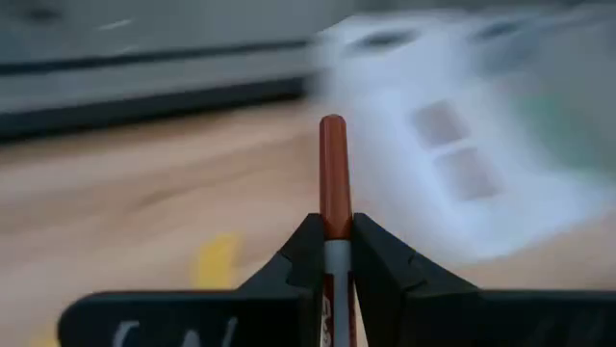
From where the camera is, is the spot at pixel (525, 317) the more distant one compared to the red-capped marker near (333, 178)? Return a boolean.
false
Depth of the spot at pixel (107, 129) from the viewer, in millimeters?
It's about 242 millimeters away.
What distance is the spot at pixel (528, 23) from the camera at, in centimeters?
Depth: 33.1 centimeters.
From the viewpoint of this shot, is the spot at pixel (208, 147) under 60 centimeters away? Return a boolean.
true
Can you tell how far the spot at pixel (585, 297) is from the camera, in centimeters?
3.5 centimeters from the camera.
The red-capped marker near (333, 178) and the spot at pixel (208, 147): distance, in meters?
Estimated: 0.176 meters.
